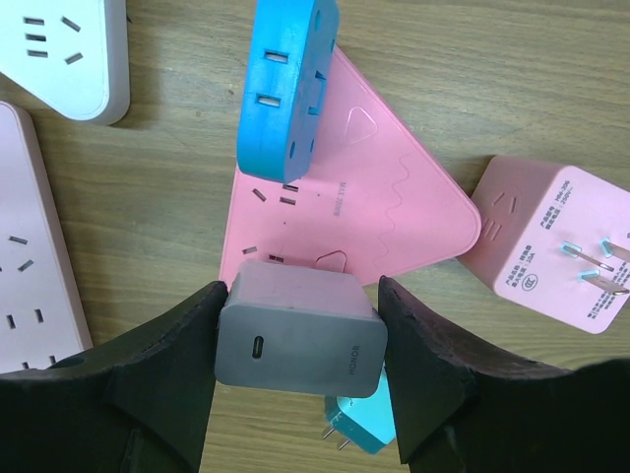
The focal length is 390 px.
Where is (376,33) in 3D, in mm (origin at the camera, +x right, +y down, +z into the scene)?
(30, -103, 194)

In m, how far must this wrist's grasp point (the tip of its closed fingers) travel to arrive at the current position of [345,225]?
0.043

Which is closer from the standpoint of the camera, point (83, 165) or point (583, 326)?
point (583, 326)

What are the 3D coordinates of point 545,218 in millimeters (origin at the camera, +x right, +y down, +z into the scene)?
(93, -9, 156)

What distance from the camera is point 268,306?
0.398 feet

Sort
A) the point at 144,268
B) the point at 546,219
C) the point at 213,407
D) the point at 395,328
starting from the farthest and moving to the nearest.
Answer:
the point at 213,407 → the point at 144,268 → the point at 546,219 → the point at 395,328

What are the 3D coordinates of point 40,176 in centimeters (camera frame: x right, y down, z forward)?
(-14.1, -3.2, 19.6)

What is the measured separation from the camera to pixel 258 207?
0.603ft

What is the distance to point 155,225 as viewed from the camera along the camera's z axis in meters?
0.221

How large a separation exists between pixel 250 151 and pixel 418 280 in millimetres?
143

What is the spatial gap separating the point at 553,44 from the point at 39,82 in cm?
24.4

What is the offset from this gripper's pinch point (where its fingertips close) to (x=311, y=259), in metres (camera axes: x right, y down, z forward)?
(0.003, -0.010, 0.037)

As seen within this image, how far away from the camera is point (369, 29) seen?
0.193 metres

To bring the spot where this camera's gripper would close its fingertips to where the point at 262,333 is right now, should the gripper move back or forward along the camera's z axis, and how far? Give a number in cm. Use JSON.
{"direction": "back", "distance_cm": 2.8}

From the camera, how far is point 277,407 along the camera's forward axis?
0.253m

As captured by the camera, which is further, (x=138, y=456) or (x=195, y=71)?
(x=195, y=71)

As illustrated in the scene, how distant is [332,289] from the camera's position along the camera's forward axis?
151mm

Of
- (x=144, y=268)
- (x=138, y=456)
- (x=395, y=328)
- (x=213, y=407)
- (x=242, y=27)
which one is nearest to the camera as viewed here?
(x=138, y=456)

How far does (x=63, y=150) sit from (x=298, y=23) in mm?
168

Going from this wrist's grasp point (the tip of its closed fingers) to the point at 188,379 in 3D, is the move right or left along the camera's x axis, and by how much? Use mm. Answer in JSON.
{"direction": "left", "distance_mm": 30}

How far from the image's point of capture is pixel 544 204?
155 mm

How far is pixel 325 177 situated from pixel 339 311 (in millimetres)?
70

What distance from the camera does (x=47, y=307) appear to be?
20.5cm

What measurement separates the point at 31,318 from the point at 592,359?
327mm

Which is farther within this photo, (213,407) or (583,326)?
(213,407)

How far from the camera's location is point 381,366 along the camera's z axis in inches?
5.03

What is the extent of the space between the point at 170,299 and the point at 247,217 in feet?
0.283
